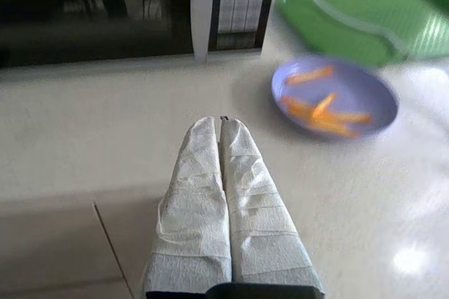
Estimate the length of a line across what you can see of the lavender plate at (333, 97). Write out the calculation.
Actual size ≈ 19.2 cm
Opposite edges: (272, 81), (396, 115)
Size in the image = √((396 - 272)² + (115 - 81)²) = 129 px
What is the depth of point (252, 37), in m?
0.544
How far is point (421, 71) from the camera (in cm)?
56.2
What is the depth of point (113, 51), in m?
0.545
